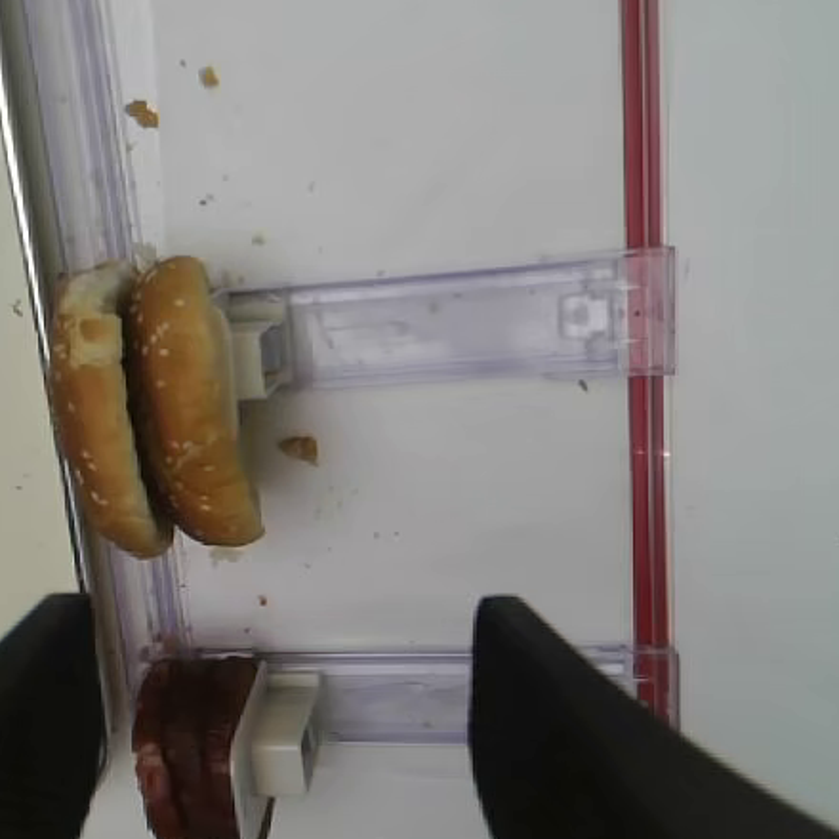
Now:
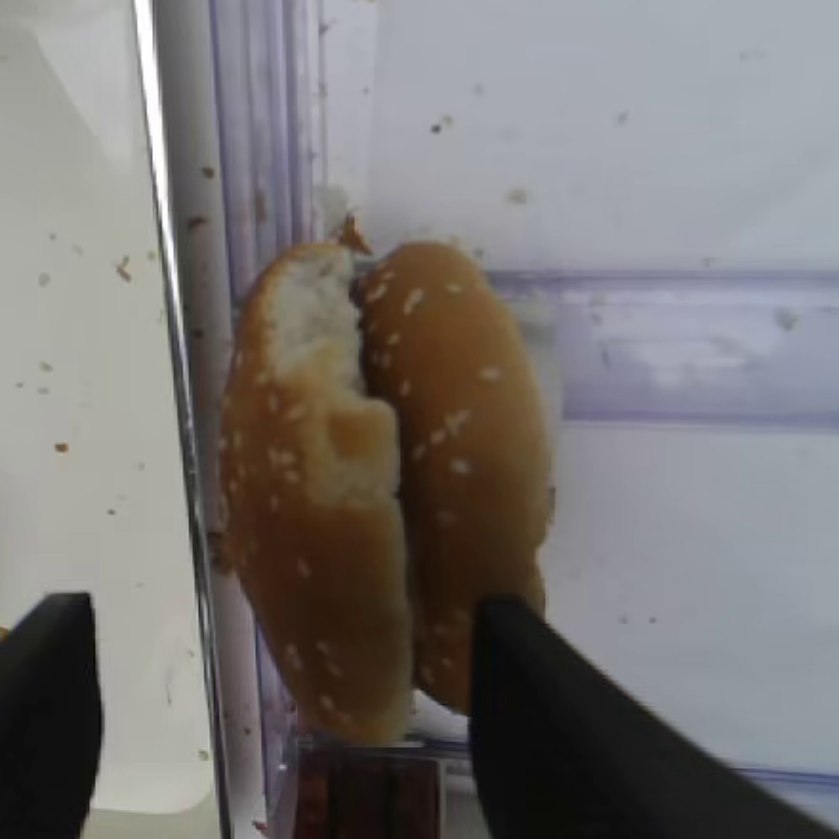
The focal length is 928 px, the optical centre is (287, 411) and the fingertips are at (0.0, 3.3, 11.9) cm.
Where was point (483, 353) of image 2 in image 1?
[178, 293]
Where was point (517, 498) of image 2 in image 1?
[197, 368]
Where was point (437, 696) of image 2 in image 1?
[187, 527]
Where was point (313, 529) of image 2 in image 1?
[74, 382]
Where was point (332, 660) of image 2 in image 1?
[90, 461]
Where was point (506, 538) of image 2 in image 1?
[192, 396]
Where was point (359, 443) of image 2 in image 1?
[97, 333]
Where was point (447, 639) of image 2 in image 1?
[173, 466]
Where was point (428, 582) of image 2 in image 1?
[156, 428]
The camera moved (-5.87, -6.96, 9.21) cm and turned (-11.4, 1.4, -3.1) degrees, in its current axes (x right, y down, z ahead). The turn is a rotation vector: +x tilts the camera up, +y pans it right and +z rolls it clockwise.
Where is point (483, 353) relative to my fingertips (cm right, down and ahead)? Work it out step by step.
In image 1: (178, 293)
Lens distortion: small
Without the rotation = (178, 293) rotated by (11.4, -1.4, 3.1) degrees = (161, 90)
Disparity in x = 161 − 483 = -322 px
Pixels from centre = 161 − 287 = -126 px
Depth = (focal length × move right − pixels from centre × move ahead) ÷ disparity = (928 × (-5.87) − (-126) × 9.21) ÷ (-322) = (-5447.36 − (-1160.46)) ÷ (-322) = -4286.9 ÷ (-322) = 13.3 cm
Right of the camera = (x − centre x) × depth ÷ focal length = (483 − 287) × 13.3 ÷ 928 = 2.8 cm
Down from the camera = (y − centre y) × depth ÷ focal length = (353 − 411) × 13.3 ÷ 928 = -0.8 cm
From the fingertips = (right, down, depth) − fingertips = (2.8, -0.8, 13.3) − (0.0, 3.3, 11.9) = (2.8, -4.1, 1.4) cm
Would the fingertips close on that exact spot? no
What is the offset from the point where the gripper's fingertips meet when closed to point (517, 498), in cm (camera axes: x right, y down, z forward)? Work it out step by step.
In image 1: (197, 368)
Lens distortion: small
Without the rotation = (197, 368) rotated by (11.4, -1.4, 3.1) degrees = (179, 173)
Disparity in x = 179 − 517 = -338 px
Pixels from centre = 179 − 287 = -108 px
Depth = (focal length × move right − pixels from centre × move ahead) ÷ disparity = (928 × (-5.87) − (-108) × 9.21) ÷ (-338) = (-5447.36 − (-994.68)) ÷ (-338) = -4452.68 ÷ (-338) = 13.2 cm
Right of the camera = (x − centre x) × depth ÷ focal length = (517 − 287) × 13.2 ÷ 928 = 3.3 cm
Down from the camera = (y − centre y) × depth ÷ focal length = (498 − 411) × 13.2 ÷ 928 = 1.2 cm
From the fingertips = (right, down, depth) − fingertips = (3.3, 1.2, 13.2) − (0.0, 3.3, 11.9) = (3.3, -2.1, 1.3) cm
Would the fingertips close on that exact spot? no
